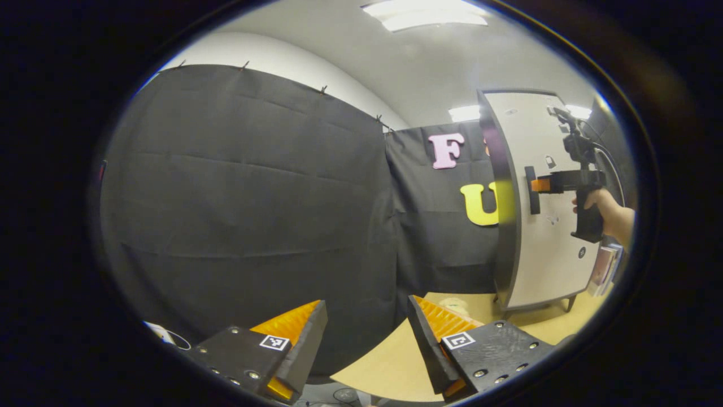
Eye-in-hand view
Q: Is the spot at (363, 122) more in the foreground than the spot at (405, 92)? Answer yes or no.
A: yes
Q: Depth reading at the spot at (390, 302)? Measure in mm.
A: about 1044 mm
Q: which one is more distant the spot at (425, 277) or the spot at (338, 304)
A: the spot at (425, 277)
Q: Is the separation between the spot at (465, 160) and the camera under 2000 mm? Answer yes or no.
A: yes
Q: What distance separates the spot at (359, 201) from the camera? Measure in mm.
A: about 1048 mm
